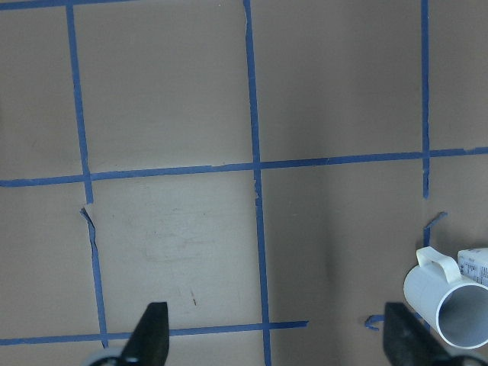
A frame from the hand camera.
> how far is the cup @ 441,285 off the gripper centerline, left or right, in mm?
Roughly 230 millimeters right for the cup @ 441,285.
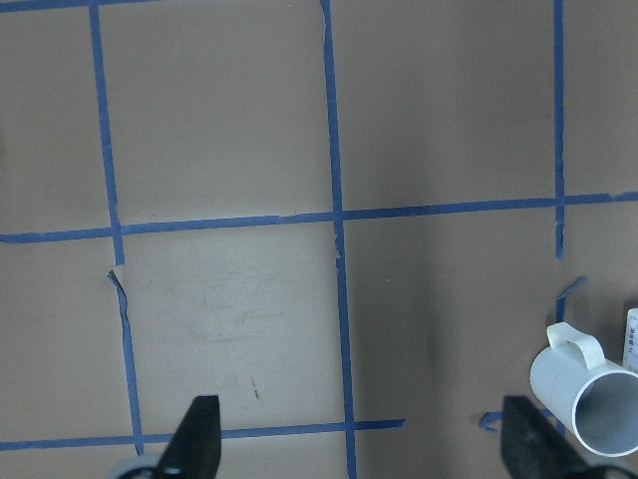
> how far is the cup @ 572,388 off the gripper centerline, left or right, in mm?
Roughly 223 millimeters right for the cup @ 572,388.
